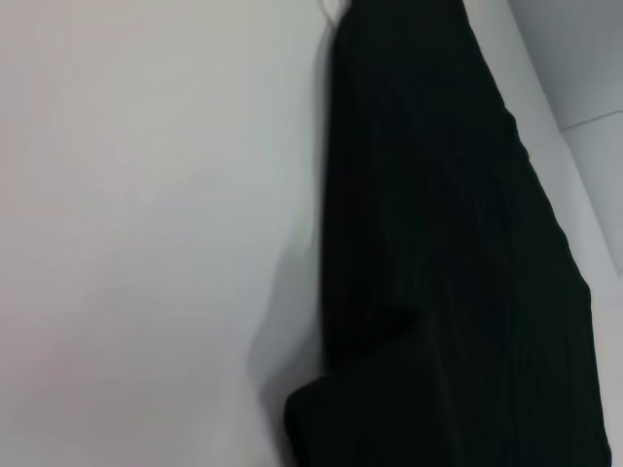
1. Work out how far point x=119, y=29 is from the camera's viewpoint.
about 17.6 cm
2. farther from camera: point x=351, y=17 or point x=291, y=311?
point x=351, y=17
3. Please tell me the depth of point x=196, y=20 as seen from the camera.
about 20.9 cm
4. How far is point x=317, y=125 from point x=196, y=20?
about 7.6 cm
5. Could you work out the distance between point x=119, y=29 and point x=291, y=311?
about 10.8 cm
